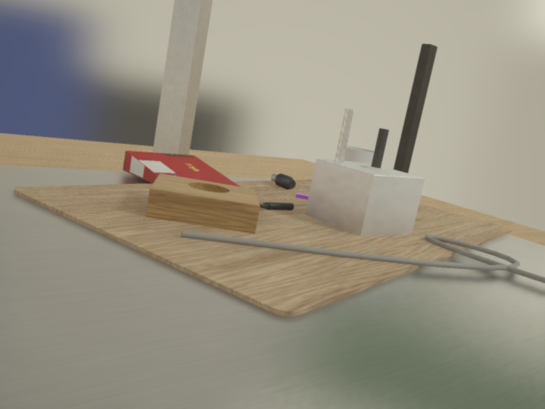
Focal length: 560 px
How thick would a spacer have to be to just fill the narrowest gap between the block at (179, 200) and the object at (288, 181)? 15.8 cm.
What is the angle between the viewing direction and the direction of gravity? 79 degrees.
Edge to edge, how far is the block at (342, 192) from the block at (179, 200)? 6.3 cm.
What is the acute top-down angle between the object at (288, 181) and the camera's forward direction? 36 degrees.
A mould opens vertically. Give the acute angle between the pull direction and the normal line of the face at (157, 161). 10 degrees.
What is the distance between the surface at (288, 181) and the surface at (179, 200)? 24.3 cm.
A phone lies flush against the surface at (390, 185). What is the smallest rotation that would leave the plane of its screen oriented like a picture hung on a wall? 0 degrees.
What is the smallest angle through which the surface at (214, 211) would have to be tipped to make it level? 90 degrees.
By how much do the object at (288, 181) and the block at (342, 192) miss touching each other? 9.2 cm.
